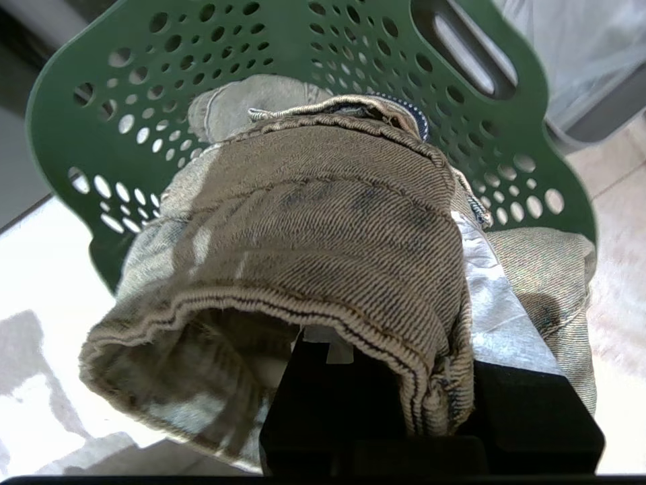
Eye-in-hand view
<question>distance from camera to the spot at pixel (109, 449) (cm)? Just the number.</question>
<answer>58.9</answer>
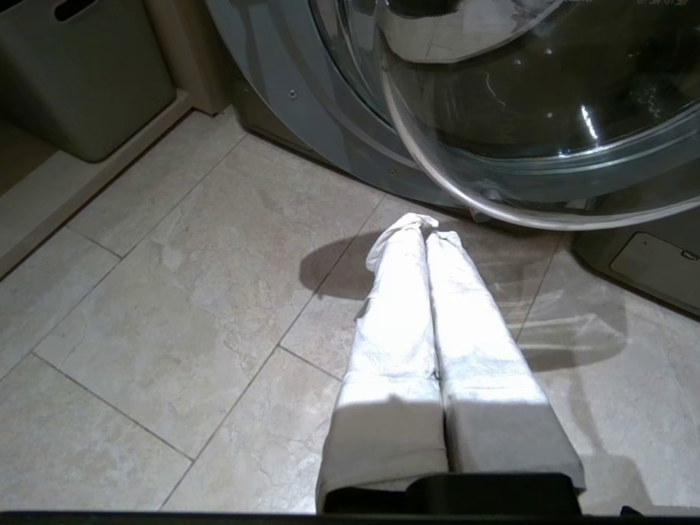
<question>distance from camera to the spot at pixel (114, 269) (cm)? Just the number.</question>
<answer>86.9</answer>
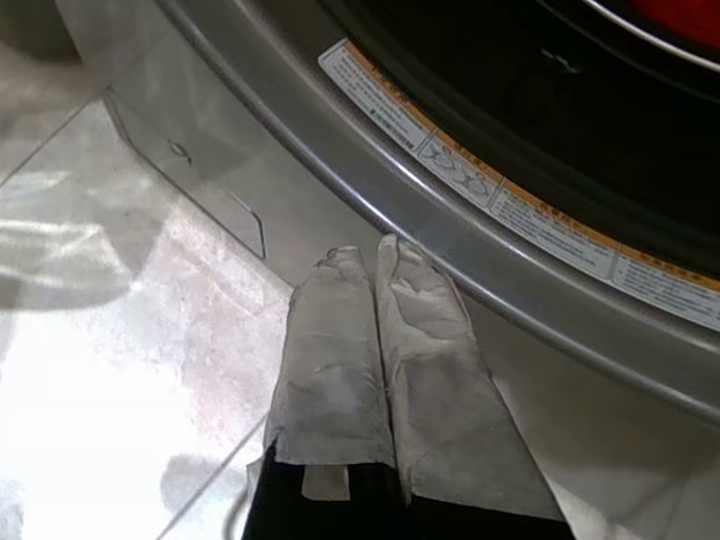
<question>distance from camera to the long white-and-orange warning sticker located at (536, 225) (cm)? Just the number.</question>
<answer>37.4</answer>
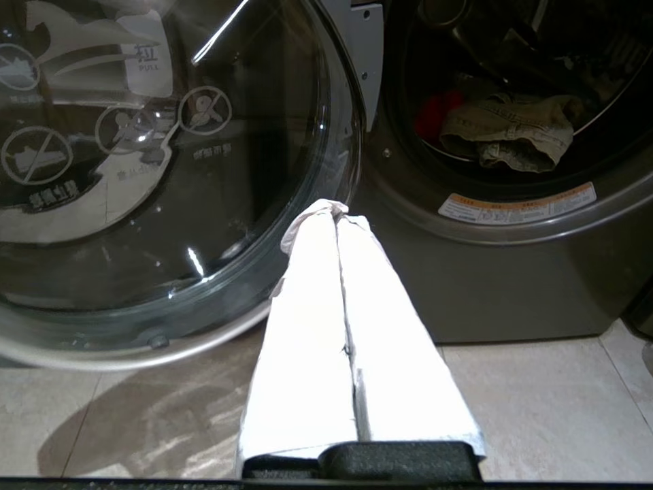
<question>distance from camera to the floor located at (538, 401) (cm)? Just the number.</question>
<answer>84.4</answer>
